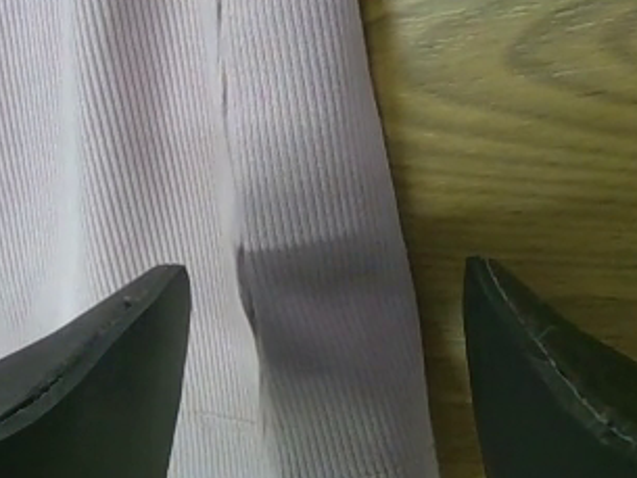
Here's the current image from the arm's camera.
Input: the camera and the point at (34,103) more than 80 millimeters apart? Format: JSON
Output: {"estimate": true}
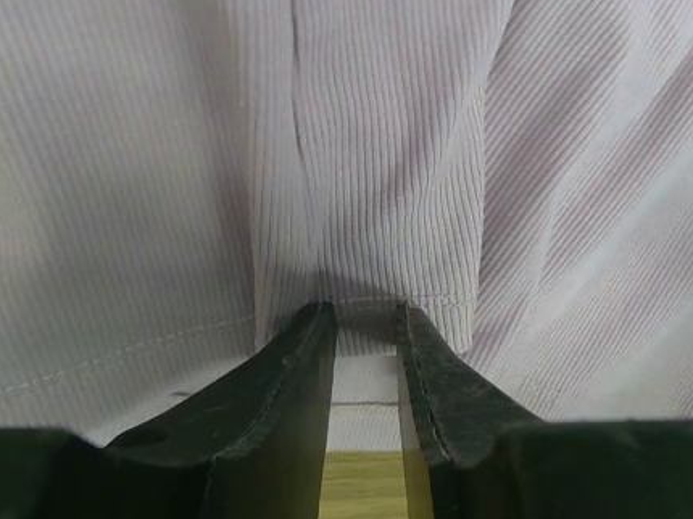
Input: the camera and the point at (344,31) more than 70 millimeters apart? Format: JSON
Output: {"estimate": true}
